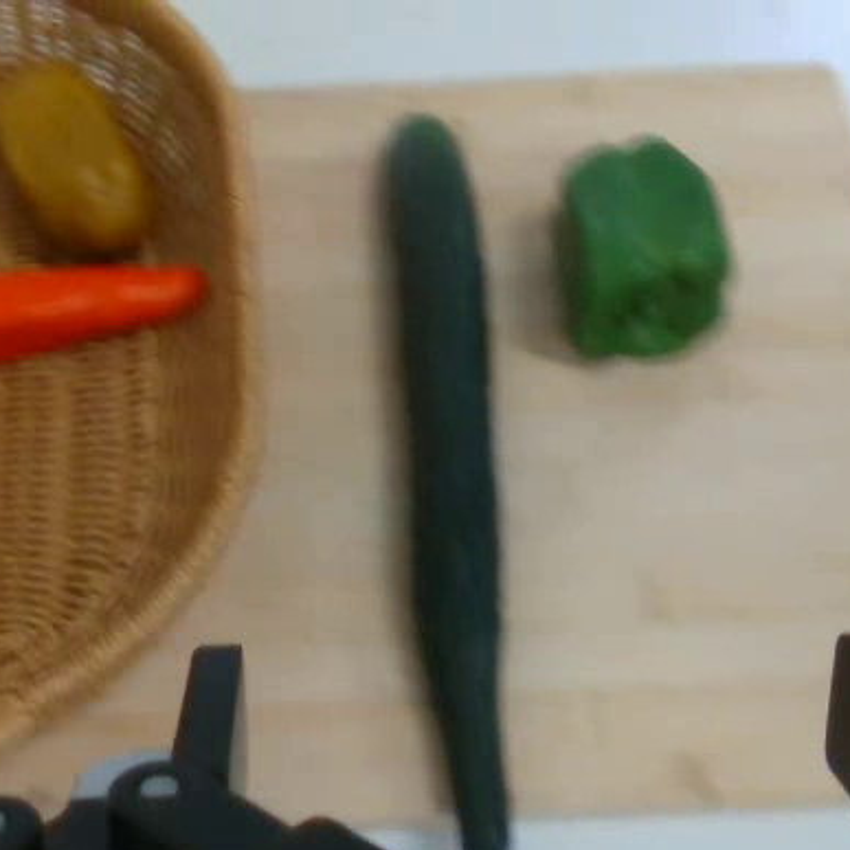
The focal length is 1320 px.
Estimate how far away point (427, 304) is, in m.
0.546
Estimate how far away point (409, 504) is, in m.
0.529
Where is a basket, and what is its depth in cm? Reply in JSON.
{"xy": [5, 526], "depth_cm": 53.2}
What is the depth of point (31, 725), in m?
0.425
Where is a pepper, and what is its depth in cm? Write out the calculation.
Location: (640, 231)
Endpoints: (625, 147), (659, 355)
Size in the image = sqrt((659 - 625)^2 + (355 - 147)^2) = 211 px
Actual size ≈ 8.9 cm
Distance = focal length * actual size / size in the image = 1320 * 8.9 / 211 = 55.7 cm
